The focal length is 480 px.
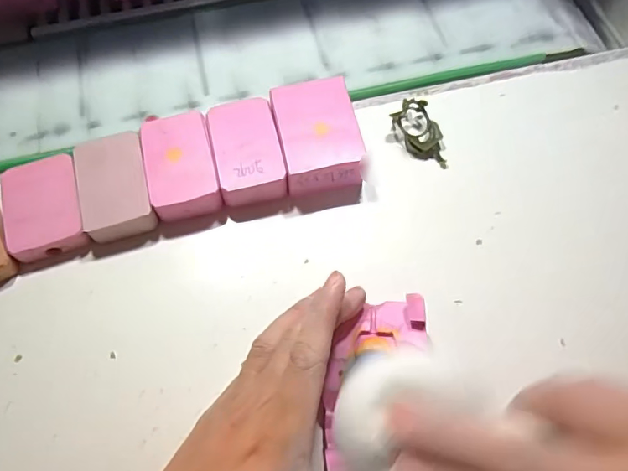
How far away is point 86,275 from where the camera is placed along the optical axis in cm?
30.8

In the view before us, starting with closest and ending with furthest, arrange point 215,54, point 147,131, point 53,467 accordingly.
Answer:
point 53,467 → point 147,131 → point 215,54

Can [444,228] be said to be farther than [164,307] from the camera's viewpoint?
Yes

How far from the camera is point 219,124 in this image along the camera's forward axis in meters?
0.328

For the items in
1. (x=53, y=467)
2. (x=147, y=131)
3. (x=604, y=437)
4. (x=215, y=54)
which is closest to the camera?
(x=604, y=437)

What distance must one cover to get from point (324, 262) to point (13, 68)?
0.296 meters

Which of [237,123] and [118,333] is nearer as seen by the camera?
[118,333]

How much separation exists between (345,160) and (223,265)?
0.107m

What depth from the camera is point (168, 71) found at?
36.9 centimetres

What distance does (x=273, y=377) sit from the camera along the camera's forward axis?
242mm

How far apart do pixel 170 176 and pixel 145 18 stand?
17.6 centimetres

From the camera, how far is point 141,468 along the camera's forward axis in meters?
0.262

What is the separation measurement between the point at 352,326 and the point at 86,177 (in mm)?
201

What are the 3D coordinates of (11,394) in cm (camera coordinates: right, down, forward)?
(-18.3, 9.6, 27.6)

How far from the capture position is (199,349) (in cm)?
29.1

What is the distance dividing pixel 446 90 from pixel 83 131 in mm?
279

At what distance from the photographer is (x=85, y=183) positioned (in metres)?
0.311

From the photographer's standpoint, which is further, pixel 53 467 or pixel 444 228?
pixel 444 228

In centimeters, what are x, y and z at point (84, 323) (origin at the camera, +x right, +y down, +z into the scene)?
(-14.7, 5.6, 29.6)

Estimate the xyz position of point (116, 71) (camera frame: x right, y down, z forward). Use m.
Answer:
(-0.157, -0.130, 0.368)

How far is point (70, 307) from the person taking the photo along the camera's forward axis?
0.299 metres

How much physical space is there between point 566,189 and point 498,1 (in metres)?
0.176

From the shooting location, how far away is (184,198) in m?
0.307
